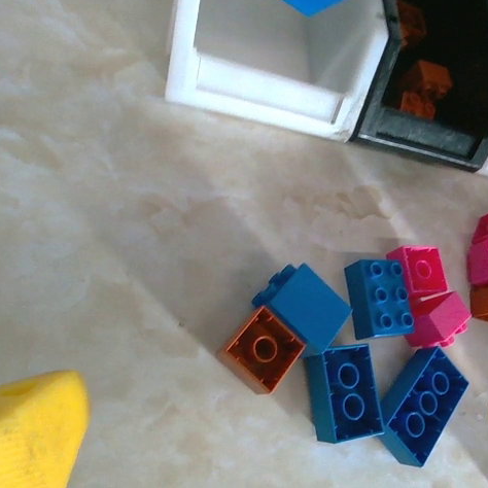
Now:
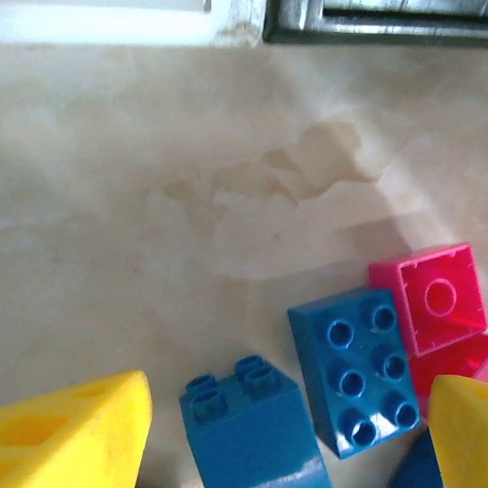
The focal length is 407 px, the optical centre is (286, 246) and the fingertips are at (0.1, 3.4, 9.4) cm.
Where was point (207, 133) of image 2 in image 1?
[312, 178]
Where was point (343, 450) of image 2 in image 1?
[375, 330]
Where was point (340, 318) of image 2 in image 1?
[376, 262]
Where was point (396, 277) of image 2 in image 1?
[402, 252]
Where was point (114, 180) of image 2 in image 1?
[271, 187]
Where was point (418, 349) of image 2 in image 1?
[413, 289]
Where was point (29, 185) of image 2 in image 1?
[236, 180]
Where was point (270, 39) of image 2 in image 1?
[351, 140]
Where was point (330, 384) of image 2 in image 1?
[370, 294]
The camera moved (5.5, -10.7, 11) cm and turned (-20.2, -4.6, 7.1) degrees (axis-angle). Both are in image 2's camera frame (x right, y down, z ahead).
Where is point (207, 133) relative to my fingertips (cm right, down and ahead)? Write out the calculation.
Match in image 1: (312, 178)
Lens distortion: small
Corrected for the turn = (312, 178) rotated by (20.2, 4.6, -7.1) degrees = (331, 7)
Shift in y = 7 - 133 = -126 px
Pixels from centre = 7 - 246 = -239 px
Depth = (focal length * move down - pixels from centre * move ahead) / shift = (407 * (-10.7) - (-239) * 11) / (-126) = (-4354.9 - (-2629)) / (-126) = -1725.9 / (-126) = 13.7 cm
Right of the camera = (x - centre x) * depth / focal length = (207 - 286) * 13.7 / 407 = -2.7 cm
Down from the camera = (y - centre y) * depth / focal length = (133 - 246) * 13.7 / 407 = -3.8 cm
Offset = (right, down, depth) - fingertips = (-2.7, -3.8, 13.7) - (0.1, 3.4, 9.4) = (-2.8, -7.2, 4.3) cm
If I closed now, would that point be between the fingertips? no
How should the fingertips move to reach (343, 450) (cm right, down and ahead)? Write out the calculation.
Match in image 1: (375, 330)
Lens distortion: small
Corrected for the turn = (375, 330) rotated by (20.2, 4.6, -7.1) degrees = (411, 171)
Shift in y = 171 - 450 = -279 px
Pixels from centre = 171 - 246 = -75 px
Depth = (focal length * move down - pixels from centre * move ahead) / shift = (407 * (-10.7) - (-75) * 11) / (-279) = (-4354.9 - (-825)) / (-279) = -3529.9 / (-279) = 12.7 cm
Right of the camera = (x - centre x) * depth / focal length = (343 - 286) * 12.7 / 407 = 1.8 cm
Down from the camera = (y - centre y) * depth / focal length = (450 - 246) * 12.7 / 407 = 6.4 cm
Offset = (right, down, depth) - fingertips = (1.8, 6.4, 12.7) - (0.1, 3.4, 9.4) = (1.7, 3.0, 3.3) cm
If I closed now, would that point be between the fingertips? no
